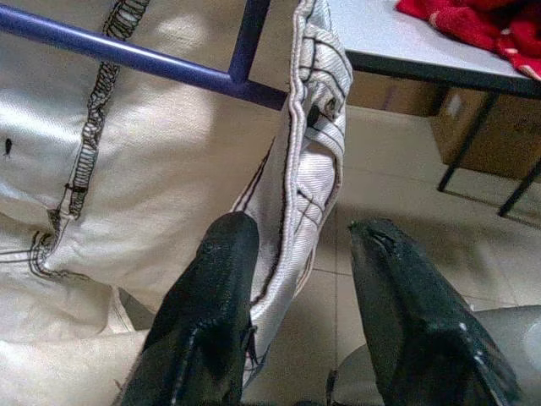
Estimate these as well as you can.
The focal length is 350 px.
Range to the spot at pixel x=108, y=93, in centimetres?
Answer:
Approx. 15.0 cm
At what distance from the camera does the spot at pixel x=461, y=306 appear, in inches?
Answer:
Approx. 2.5 in
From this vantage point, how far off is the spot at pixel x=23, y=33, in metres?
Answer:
Approx. 0.120 m
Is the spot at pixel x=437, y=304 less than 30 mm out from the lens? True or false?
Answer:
False
